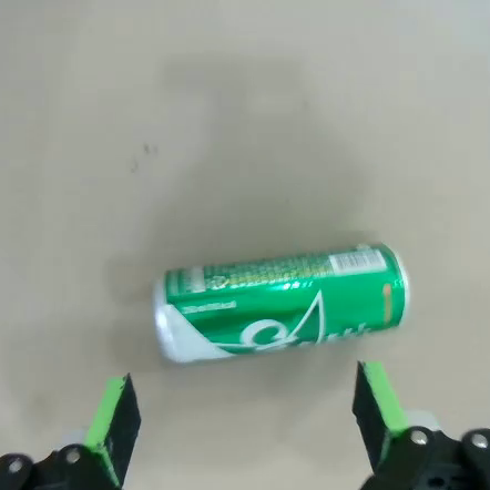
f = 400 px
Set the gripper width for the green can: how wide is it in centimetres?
4.7 centimeters
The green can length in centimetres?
13.4 centimeters
